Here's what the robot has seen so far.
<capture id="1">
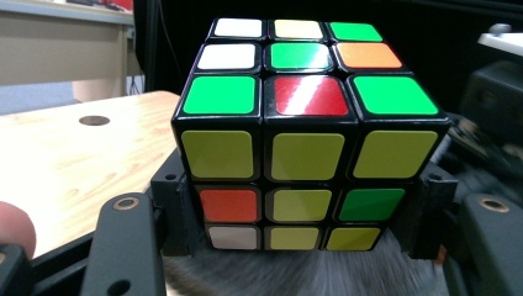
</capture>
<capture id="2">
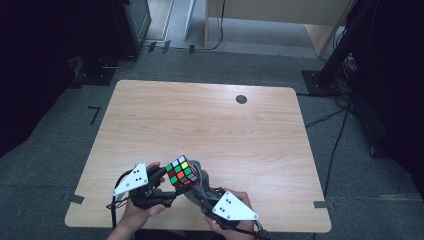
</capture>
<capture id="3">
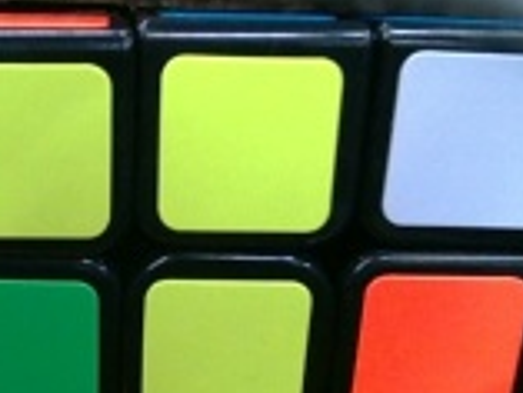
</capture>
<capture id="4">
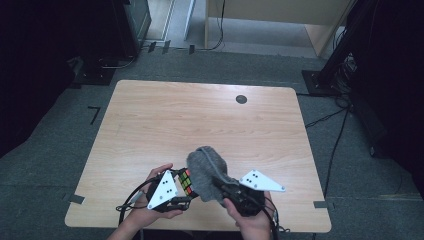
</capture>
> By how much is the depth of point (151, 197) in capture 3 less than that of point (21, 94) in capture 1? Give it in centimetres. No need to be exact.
130 cm.
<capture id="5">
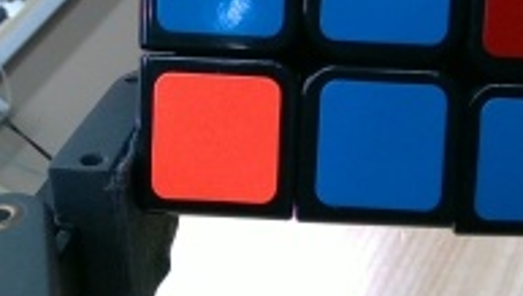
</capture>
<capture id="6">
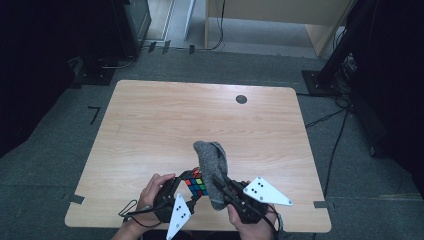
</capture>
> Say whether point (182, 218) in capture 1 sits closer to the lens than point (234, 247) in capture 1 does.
Yep.
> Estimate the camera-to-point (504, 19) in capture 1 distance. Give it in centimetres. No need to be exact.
81 cm.
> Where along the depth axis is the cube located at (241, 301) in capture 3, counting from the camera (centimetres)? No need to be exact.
7 cm.
